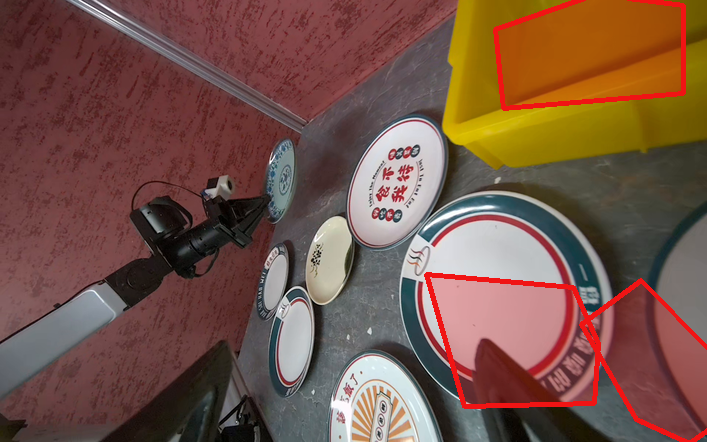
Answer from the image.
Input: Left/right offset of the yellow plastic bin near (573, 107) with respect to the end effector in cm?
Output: right by 13.3 cm
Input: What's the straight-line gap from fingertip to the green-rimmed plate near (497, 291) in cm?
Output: 19.2 cm
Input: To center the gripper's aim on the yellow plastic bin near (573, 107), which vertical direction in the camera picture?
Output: up
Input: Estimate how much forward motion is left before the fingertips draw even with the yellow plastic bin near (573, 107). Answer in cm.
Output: 9.2 cm
